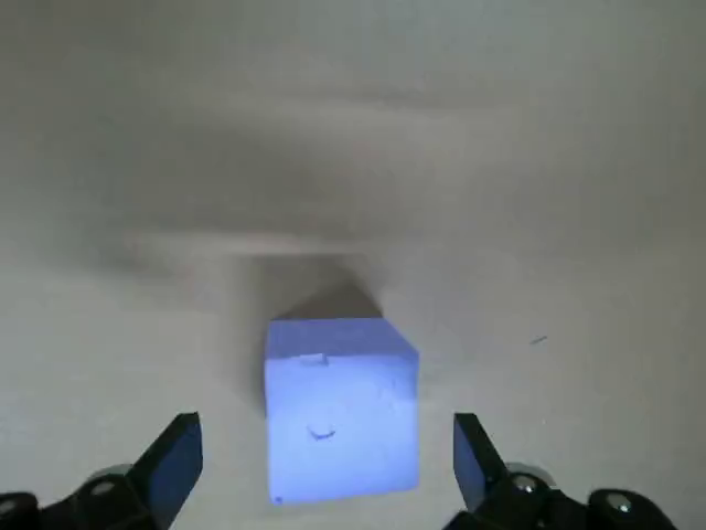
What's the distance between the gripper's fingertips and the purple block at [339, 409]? 5mm away.
